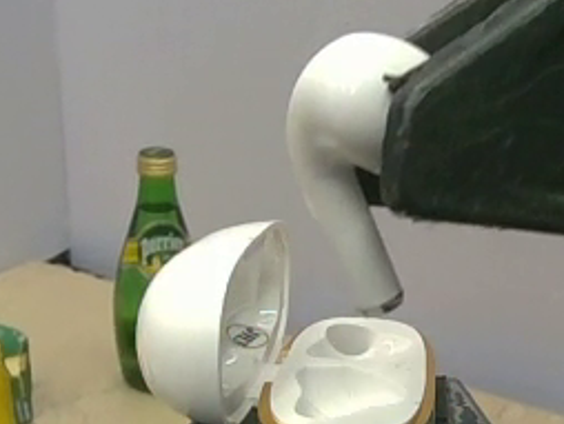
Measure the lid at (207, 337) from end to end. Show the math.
Real size ~ 2.6 cm
Opposite edges: (190, 416), (232, 227)
Size in pixels = sqrt((232 - 190)**2 + (416 - 227)**2) = 194 px
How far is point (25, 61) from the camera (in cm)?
79.6
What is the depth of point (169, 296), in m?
0.11
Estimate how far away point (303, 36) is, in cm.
72.4
